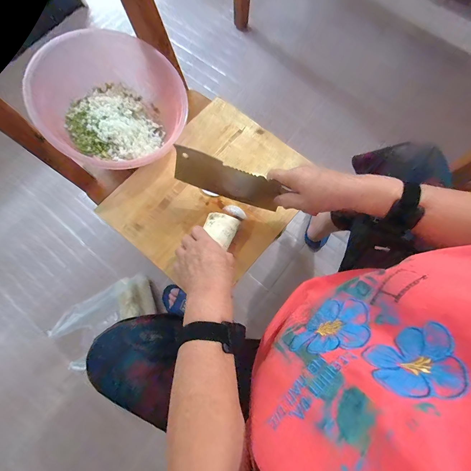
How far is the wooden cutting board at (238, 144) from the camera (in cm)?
51.7
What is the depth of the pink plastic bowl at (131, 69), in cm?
51.0
